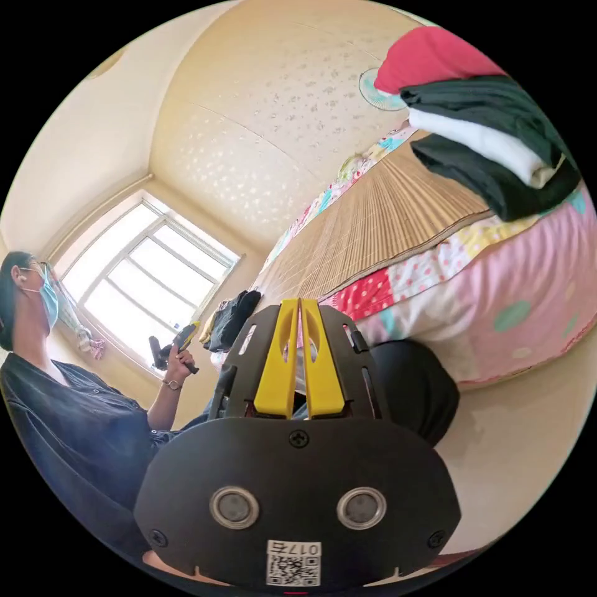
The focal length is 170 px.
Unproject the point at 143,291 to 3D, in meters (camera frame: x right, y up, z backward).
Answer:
(-1.919, 0.140, -1.638)

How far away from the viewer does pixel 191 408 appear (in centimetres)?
147.8

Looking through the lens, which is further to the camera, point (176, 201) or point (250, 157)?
point (176, 201)

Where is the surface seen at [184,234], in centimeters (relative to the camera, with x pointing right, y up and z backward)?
(-175.3, 104.4, -219.6)

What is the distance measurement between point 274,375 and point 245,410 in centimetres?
1.9

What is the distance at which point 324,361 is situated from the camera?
7.5cm

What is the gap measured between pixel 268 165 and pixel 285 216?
0.663m

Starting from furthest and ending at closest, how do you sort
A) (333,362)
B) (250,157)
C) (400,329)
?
(250,157) > (400,329) > (333,362)

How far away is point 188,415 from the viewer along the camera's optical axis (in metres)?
1.438

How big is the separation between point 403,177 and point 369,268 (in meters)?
0.375

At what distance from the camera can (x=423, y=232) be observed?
216 millimetres

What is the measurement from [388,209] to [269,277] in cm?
88.8

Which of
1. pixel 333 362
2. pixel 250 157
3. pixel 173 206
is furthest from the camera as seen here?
pixel 173 206

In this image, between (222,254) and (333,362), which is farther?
(222,254)

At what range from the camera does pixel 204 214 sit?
2.227 meters

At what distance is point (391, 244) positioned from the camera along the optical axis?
27.0 cm

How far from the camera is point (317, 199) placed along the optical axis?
1.586 meters

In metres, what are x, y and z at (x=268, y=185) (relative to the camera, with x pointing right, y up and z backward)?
(-0.362, 1.380, -1.741)

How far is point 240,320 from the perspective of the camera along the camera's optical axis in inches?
33.39

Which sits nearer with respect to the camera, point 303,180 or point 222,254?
point 303,180

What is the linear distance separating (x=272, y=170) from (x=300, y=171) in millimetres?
317

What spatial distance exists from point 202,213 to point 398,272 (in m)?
2.891

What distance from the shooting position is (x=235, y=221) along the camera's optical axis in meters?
2.260
